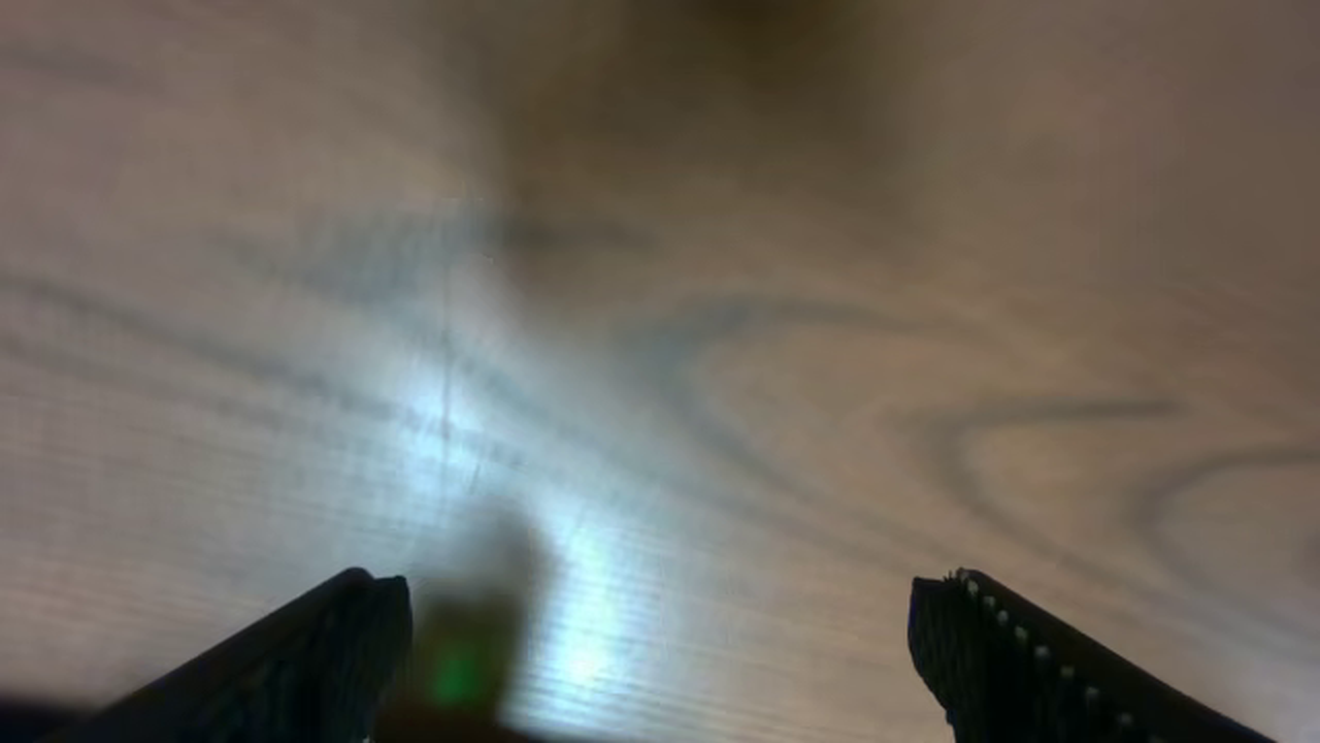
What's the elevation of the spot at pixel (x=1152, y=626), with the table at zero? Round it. Roughly 0.00 meters
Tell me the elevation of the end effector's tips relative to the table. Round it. Roughly 0.13 meters
